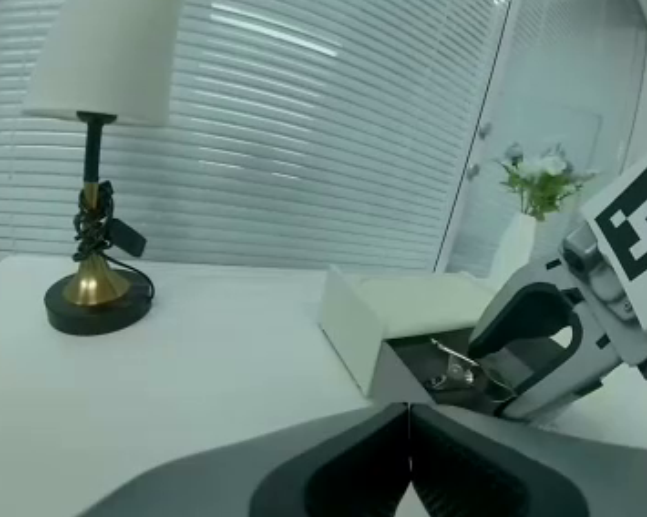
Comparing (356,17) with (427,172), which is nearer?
(356,17)

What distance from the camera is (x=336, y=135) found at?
0.50 m

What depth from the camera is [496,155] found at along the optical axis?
600 mm

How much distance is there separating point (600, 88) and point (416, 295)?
3.979 feet

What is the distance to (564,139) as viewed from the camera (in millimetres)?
652

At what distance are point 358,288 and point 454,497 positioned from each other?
24.3 centimetres

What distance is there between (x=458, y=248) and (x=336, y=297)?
0.51 metres

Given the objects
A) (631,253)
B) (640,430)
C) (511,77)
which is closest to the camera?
(631,253)

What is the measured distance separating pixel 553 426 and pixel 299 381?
266 millimetres

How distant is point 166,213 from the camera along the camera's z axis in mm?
473

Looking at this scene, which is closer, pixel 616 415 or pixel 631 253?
pixel 631 253

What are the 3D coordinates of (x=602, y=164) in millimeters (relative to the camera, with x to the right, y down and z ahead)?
(1159, -441, 763)

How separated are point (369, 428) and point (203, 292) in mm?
372

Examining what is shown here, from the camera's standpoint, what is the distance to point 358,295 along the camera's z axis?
0.858 ft

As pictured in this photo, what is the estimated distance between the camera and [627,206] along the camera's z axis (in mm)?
89

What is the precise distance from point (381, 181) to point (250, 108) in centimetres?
28.4

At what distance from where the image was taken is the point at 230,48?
0.41 m

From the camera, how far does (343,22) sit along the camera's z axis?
1.407 feet

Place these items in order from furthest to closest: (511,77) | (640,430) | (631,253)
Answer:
(511,77) > (640,430) > (631,253)

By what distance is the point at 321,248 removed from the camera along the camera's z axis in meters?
0.57

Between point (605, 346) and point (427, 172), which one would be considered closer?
point (605, 346)

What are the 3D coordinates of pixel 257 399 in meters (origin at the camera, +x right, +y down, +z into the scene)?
(-0.061, 0.119, 0.228)

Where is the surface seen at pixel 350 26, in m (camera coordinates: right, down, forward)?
(0.023, -0.431, 0.433)
